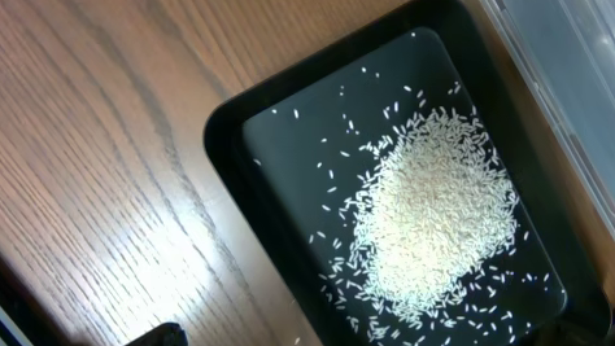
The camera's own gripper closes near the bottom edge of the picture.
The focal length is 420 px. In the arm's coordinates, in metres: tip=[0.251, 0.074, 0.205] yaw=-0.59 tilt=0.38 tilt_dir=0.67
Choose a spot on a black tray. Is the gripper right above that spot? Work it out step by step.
Black tray: pixel (419, 46)
Spot straight below the gripper: (324, 212)
Offset right in the image ≈ 0.067 m
Offset up in the image ≈ 0.118 m
Image right, in the arm's axes = (cos(yaw), sin(yaw)) = (cos(-0.59), sin(-0.59)) = (0.831, -0.556)
Image up, in the arm's axes = (-sin(yaw), cos(yaw)) = (0.556, 0.831)
Move = offset right · image right + offset up · image up = 0.067 · (0.831, -0.556) + 0.118 · (0.556, 0.831) = (0.121, 0.061) m
Goal = tip + move = (0.251, 0.074) + (0.121, 0.061) = (0.372, 0.135) m
Length of the move = √(0.121² + 0.061²) = 0.136 m
Lined up (within 0.02 m)? 0.136 ≥ 0.02, so no
